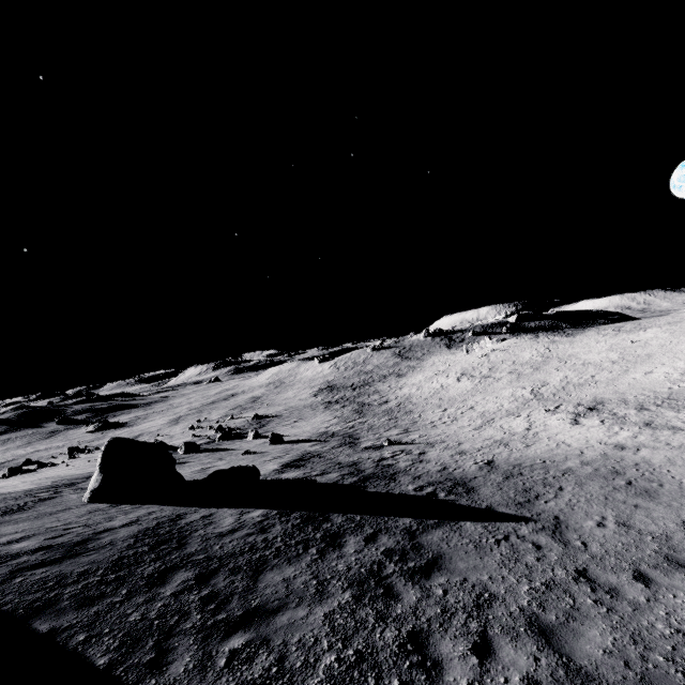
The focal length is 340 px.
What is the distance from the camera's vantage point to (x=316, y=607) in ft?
21.7

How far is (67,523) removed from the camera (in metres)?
11.3

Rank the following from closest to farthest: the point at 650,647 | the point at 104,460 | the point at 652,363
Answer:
the point at 650,647
the point at 104,460
the point at 652,363

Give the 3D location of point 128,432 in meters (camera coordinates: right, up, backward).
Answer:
(-43.95, -18.62, -70.50)

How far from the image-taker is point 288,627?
611 centimetres

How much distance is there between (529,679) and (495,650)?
1.94ft

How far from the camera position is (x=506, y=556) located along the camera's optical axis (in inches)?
320

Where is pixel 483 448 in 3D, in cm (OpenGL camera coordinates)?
(782, -592, -1903)

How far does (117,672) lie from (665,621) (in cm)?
894

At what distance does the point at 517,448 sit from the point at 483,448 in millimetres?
1766

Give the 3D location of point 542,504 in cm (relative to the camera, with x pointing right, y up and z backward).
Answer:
(636, -517, -1091)

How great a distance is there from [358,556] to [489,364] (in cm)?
5475

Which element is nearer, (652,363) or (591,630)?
(591,630)

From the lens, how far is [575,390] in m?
32.0

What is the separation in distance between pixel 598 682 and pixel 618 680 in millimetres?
286

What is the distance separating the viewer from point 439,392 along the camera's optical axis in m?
50.8

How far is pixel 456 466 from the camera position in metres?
16.0

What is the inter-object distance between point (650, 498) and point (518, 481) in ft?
12.6

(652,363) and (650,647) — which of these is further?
(652,363)

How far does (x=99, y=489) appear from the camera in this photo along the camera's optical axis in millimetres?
14156

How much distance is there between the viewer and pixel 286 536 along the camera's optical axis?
31.7ft

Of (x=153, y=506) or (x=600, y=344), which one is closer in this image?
(x=153, y=506)

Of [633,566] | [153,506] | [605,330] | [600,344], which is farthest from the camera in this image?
[605,330]
